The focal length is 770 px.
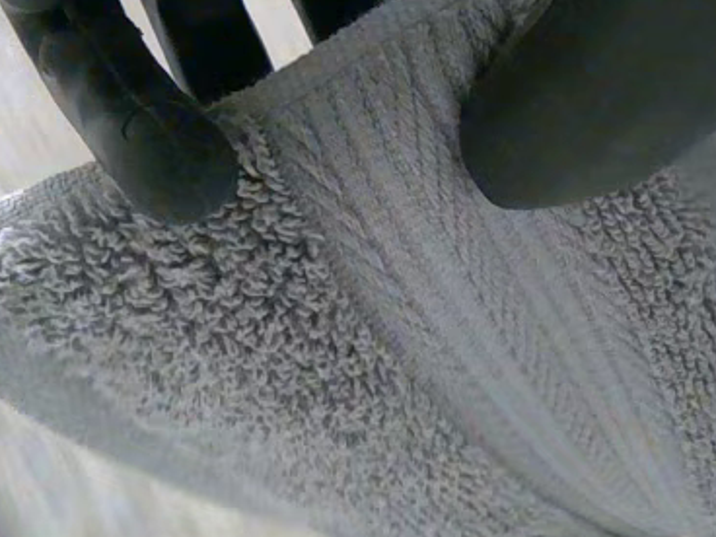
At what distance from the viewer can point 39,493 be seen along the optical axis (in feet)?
1.800

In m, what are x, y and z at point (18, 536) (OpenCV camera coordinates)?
(-0.234, 0.184, 0.546)

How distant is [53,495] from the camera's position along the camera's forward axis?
54.8 cm

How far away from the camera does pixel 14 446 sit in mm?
554

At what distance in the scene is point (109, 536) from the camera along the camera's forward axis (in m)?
0.542

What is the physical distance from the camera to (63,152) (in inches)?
22.76

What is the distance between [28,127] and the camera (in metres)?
0.583

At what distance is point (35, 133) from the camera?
22.91 inches

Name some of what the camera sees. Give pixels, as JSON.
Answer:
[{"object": "towel", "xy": [417, 345]}]

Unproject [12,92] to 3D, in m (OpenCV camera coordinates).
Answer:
(-0.262, -0.134, 0.587)

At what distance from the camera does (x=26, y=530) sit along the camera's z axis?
546 millimetres
